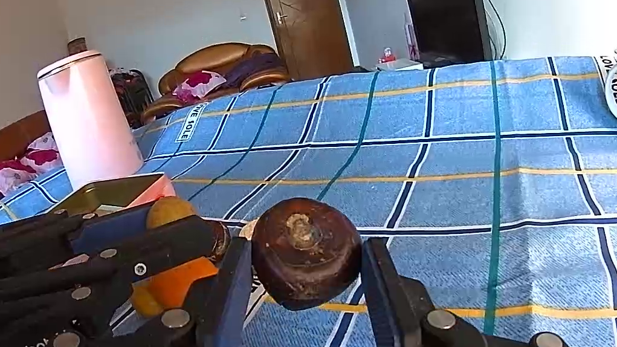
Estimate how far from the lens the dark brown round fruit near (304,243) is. Its depth is about 0.114 metres.
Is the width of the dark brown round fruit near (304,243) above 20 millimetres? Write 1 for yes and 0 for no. 1
